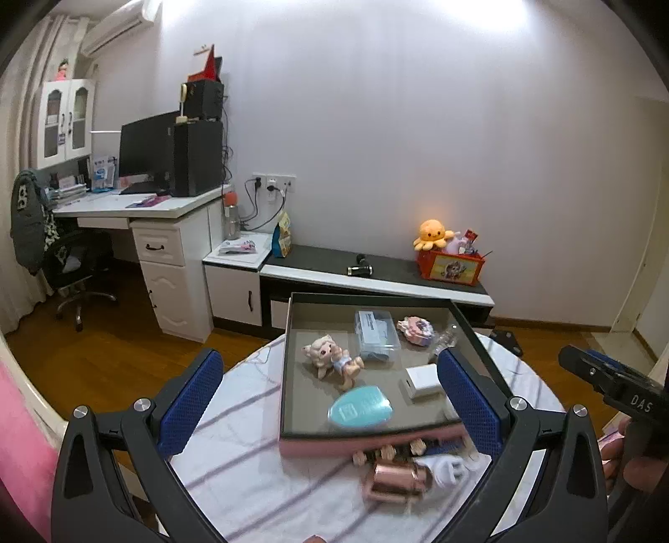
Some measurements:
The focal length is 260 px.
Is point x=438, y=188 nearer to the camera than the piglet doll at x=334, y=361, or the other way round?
the piglet doll at x=334, y=361
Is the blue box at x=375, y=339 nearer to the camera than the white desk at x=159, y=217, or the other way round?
the blue box
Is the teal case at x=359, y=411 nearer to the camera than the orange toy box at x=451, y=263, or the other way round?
the teal case
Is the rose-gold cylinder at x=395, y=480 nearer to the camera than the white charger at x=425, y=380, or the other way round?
the rose-gold cylinder
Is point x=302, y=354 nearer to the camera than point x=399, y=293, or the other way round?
point x=302, y=354
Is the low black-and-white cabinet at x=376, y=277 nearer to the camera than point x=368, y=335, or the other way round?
point x=368, y=335
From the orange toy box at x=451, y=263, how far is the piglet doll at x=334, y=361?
approximately 111.3 centimetres
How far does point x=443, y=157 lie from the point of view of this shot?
approximately 117.1 centimetres
